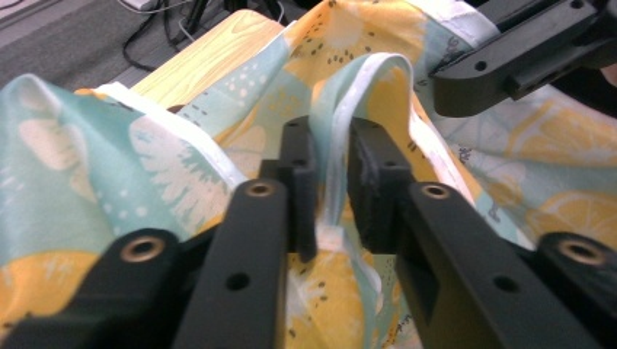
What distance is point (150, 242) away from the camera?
67mm

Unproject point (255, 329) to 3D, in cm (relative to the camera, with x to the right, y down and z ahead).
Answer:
(-0.8, 2.3, 4.6)

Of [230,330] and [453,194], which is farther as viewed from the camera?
[453,194]

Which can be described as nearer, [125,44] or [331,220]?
[331,220]

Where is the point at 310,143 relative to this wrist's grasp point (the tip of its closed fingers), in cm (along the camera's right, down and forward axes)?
(-0.4, -0.5, -0.8)

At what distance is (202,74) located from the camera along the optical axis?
1.457 ft

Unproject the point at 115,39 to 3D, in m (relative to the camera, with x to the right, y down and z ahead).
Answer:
(-0.795, -0.556, 1.291)

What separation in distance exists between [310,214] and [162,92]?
40.2 centimetres

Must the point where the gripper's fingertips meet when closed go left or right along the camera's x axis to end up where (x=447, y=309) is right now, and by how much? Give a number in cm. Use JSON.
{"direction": "right", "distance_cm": 2.1}

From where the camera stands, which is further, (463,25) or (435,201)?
(463,25)

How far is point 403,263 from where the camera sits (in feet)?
0.272

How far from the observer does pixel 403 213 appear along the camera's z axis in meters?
0.080

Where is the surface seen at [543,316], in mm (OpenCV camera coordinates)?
(36, 22, 48)

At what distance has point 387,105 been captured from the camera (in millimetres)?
112

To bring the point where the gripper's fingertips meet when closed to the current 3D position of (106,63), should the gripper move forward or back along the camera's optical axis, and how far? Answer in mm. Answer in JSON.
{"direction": "forward", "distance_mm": 1111}

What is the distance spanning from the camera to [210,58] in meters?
0.465

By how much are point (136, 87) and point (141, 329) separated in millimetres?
439

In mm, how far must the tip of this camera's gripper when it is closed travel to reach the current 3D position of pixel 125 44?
1498

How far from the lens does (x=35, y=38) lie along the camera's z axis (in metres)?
1.224

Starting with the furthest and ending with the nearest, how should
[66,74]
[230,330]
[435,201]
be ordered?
[66,74] → [435,201] → [230,330]

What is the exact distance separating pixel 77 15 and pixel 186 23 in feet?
1.517

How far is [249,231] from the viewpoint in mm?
65

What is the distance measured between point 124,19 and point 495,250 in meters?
1.696

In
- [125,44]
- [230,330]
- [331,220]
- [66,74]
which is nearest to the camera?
[230,330]

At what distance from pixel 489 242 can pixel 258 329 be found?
48 mm

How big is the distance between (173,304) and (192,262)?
12 millimetres

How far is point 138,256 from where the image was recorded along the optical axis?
6.3 centimetres
